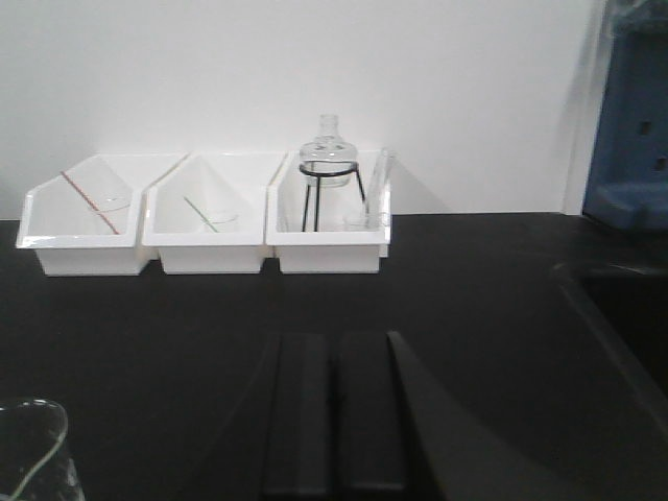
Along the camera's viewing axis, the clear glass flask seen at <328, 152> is 66.3cm out.
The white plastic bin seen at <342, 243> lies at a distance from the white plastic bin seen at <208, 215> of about 27.6cm.
